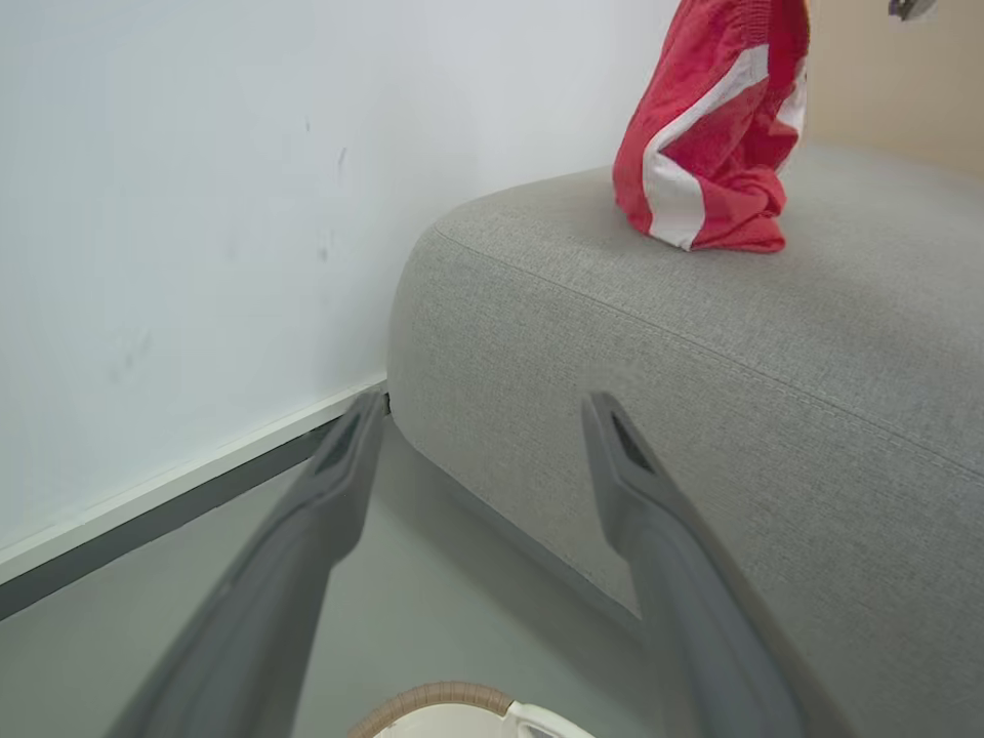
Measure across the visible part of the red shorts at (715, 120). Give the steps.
Physical span ≈ 11.7 cm
Edges: (637, 108), (800, 133)
Apparent span = √((800 − 637)² + (133 − 108)²) = 165 px
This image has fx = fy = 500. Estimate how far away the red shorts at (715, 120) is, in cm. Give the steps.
Depth = focal length × physical span ÷ apparent span = 500 × 11.7 ÷ 165 = 35.5 cm
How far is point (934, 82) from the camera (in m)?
0.968
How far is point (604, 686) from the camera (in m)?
0.436
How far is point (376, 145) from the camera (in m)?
0.507
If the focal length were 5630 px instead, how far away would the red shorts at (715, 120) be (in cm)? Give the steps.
Depth = focal length × physical span ÷ apparent span = 5630 × 11.7 ÷ 165 = 399.2 cm
